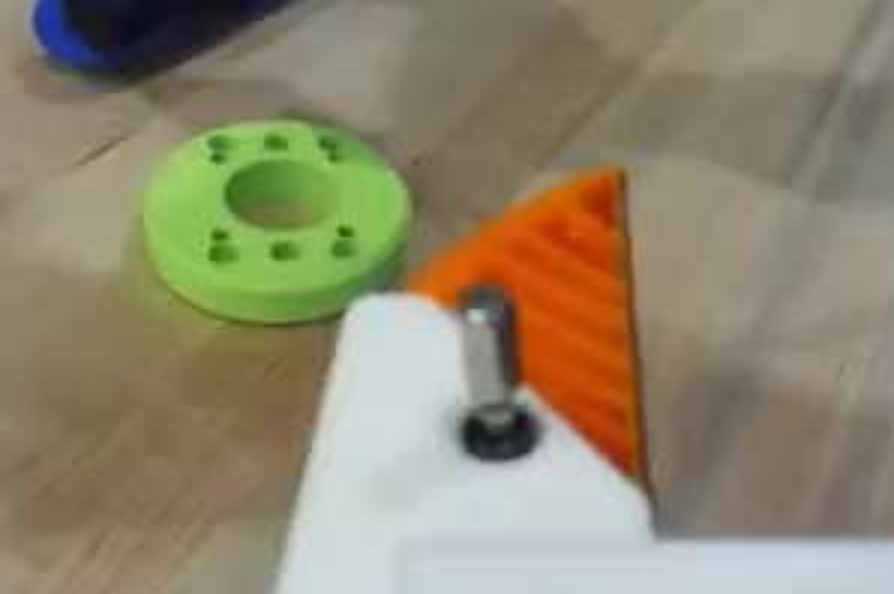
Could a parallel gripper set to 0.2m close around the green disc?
Yes
